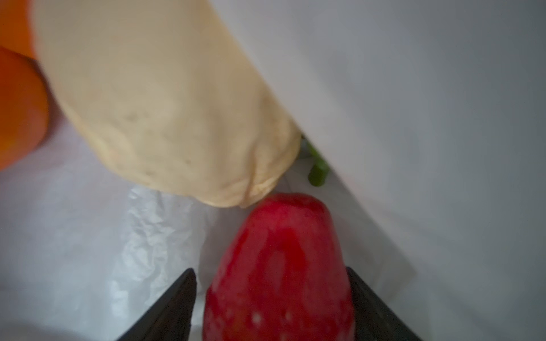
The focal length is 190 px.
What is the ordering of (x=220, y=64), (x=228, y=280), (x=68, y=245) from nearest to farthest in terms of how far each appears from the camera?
(x=220, y=64) < (x=228, y=280) < (x=68, y=245)

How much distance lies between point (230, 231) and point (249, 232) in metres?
0.030

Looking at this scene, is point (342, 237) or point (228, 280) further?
point (342, 237)

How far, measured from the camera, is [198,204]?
10.0cm

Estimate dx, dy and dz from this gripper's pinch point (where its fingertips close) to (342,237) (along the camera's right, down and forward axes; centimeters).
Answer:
(4.1, -1.5, 0.9)

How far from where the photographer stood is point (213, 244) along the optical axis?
10.1 centimetres

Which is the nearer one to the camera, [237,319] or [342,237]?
[237,319]

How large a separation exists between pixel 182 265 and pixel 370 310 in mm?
88

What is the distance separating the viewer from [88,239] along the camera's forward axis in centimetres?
9.8

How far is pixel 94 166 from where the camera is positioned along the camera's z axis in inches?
3.77

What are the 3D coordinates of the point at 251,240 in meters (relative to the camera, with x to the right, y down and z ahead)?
(-0.006, 0.025, 0.071)

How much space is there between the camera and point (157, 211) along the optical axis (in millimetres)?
99

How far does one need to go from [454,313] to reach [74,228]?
0.213 metres

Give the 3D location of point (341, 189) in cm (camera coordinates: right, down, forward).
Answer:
(3.9, 1.1, 10.3)

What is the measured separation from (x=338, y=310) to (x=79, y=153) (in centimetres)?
13.2

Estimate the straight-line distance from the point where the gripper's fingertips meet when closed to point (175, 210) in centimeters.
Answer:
5.6

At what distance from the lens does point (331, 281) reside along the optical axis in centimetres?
6.7

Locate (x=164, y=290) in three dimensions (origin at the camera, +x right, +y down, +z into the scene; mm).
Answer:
(-56, 61, 101)

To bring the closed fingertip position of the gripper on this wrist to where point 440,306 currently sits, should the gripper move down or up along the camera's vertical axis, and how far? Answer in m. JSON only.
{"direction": "down", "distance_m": 0.024}

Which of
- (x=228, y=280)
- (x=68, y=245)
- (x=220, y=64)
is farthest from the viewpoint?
(x=68, y=245)

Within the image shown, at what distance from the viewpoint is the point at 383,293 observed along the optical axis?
0.107 m

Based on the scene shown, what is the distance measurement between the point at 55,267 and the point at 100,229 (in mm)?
30

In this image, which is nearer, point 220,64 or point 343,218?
point 220,64

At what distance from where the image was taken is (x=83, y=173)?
0.096m

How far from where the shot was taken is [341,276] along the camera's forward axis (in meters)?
0.072

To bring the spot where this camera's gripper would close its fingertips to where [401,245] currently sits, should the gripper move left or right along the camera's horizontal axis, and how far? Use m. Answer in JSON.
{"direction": "right", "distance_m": 0.075}

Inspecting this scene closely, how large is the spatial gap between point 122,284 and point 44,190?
0.059m
